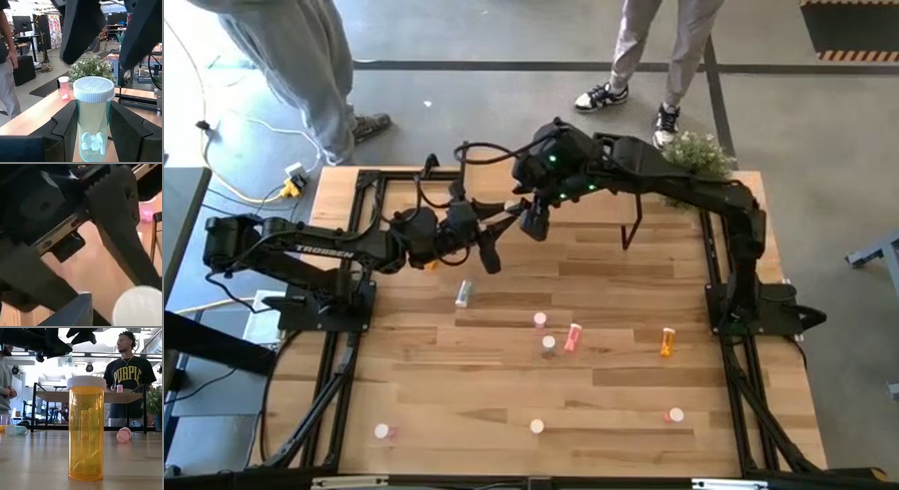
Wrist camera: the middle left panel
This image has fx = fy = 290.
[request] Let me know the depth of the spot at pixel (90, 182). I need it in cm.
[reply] ~15.9 centimetres
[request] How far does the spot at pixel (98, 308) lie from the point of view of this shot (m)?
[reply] ~0.426 metres
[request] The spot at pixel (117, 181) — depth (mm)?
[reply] ~151 millimetres
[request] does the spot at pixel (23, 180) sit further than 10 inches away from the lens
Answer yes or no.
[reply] No
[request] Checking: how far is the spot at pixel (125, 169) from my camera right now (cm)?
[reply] ~15.3 centimetres
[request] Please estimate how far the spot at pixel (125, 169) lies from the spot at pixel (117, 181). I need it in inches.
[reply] ~0.3 inches
